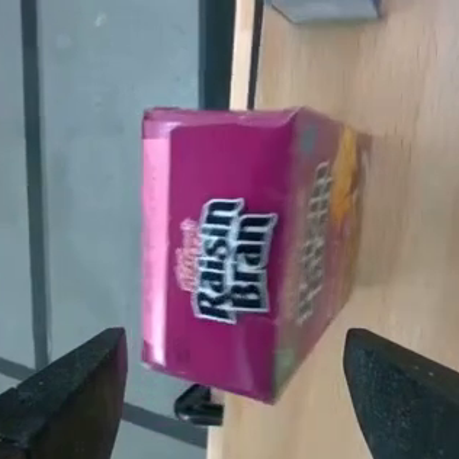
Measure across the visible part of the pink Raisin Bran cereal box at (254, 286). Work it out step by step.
True size ≈ 7.0 cm
Edge pixels: (254, 112), (254, 397)
Size in the image = 397 - 112 = 285 px
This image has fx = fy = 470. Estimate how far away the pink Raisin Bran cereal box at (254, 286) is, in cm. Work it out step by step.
Distance = focal length * true size / size in the image = 470 * 7.0 / 285 = 11.5 cm
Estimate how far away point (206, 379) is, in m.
0.122
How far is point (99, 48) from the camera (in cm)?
141.6
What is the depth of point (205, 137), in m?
0.111
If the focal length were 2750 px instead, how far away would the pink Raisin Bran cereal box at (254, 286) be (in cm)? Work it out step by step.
Distance = focal length * true size / size in the image = 2750 * 7.0 / 285 = 67.5 cm
